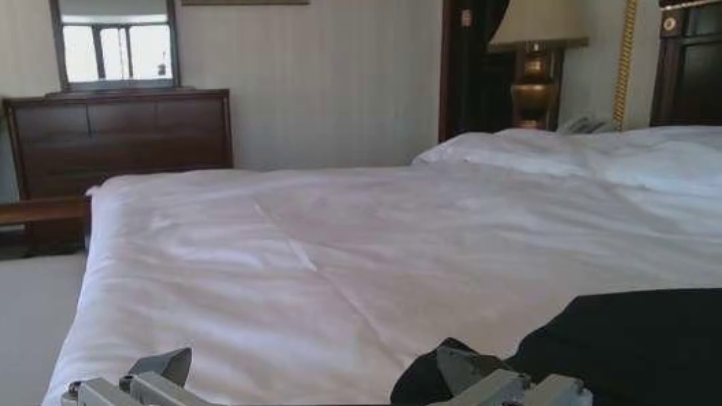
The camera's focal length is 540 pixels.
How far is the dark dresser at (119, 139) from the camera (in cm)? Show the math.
Physical size ~ 113.9 cm
Edge pixels: (12, 150), (229, 128)
Apparent size = sqrt((229 - 12)**2 + (150 - 128)**2) = 218 px
Distance = focal length * physical size / apparent size = 540 * 113.9 / 218 = 282.1 cm
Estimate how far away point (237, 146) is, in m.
3.57
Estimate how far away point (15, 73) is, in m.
3.13
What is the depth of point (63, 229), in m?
2.87
